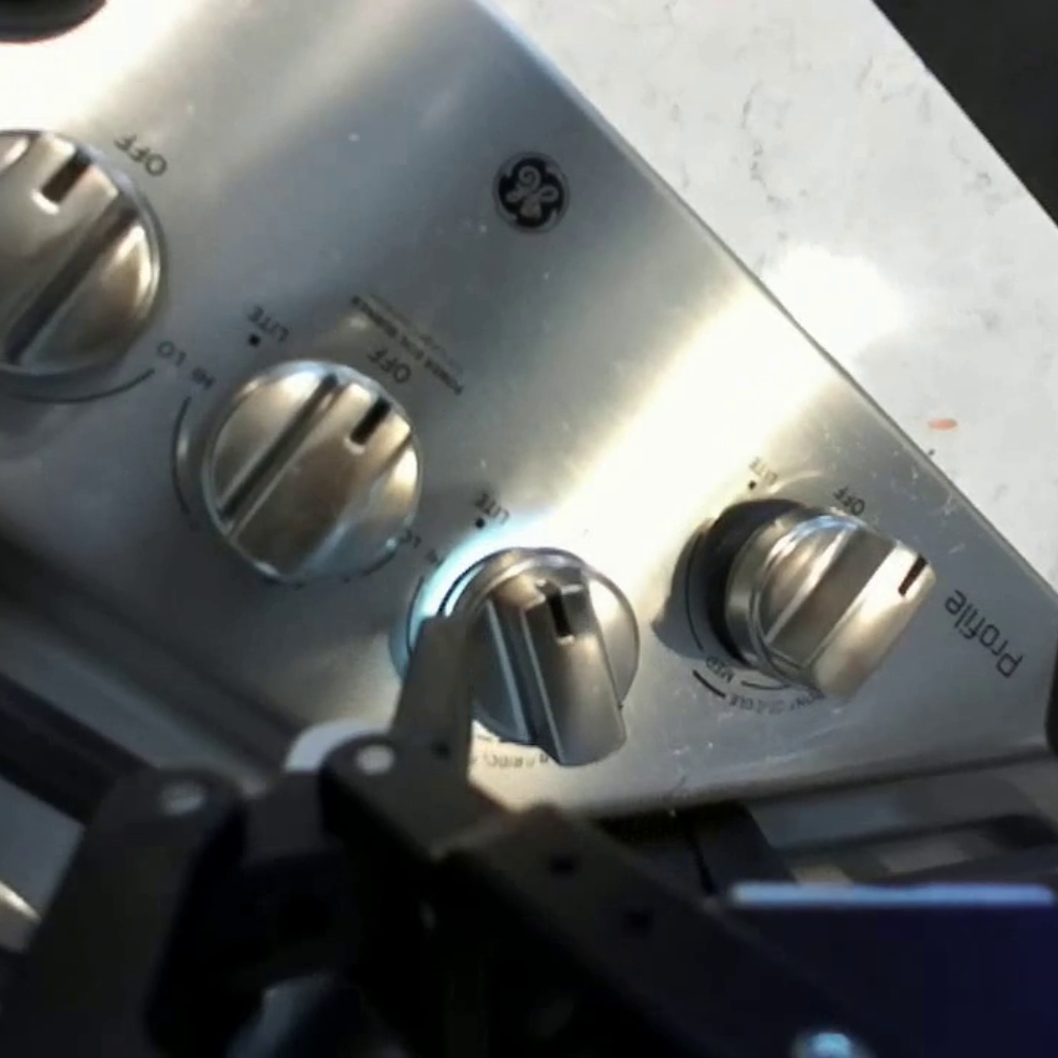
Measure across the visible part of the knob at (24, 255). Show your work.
Physical size: about 4.1 cm
Endpoints: (24, 132), (24, 376)
Size in the image = 376 - 132 = 244 px
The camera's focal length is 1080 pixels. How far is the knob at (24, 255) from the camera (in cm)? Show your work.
Distance = focal length * physical size / size in the image = 1080 * 4.1 / 244 = 18.1 cm
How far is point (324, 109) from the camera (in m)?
0.217
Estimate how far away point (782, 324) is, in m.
0.257
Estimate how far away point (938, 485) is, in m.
0.279
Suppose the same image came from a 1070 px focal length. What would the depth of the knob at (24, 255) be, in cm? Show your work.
Distance = focal length * physical size / size in the image = 1070 * 4.1 / 244 = 18.0 cm
